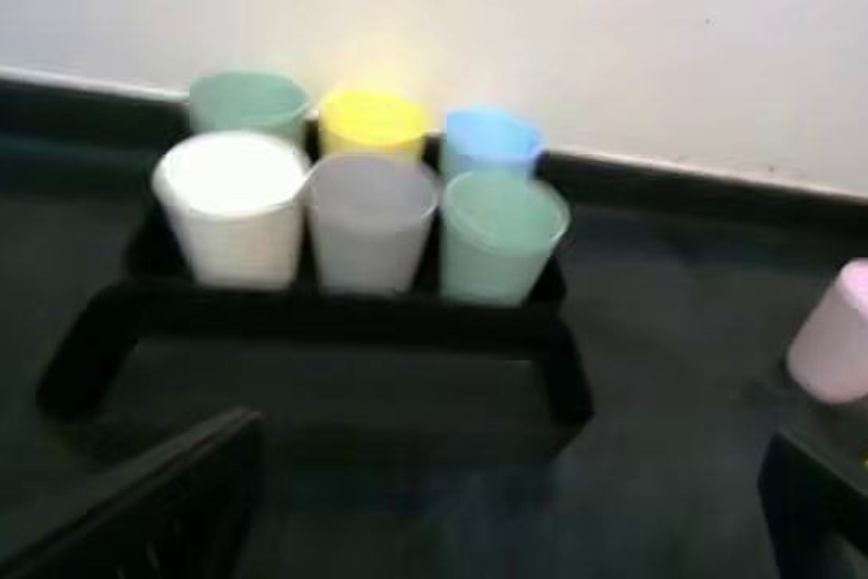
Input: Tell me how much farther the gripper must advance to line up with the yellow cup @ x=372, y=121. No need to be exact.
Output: 12 inches
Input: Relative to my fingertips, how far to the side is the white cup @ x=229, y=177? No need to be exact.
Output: 6 inches to the left
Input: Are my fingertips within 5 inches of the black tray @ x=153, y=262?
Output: no
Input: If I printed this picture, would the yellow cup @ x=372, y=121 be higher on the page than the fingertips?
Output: yes
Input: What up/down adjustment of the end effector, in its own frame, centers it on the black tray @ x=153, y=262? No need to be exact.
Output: 2 inches down
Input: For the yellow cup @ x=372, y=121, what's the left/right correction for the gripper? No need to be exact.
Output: 4 inches to the left
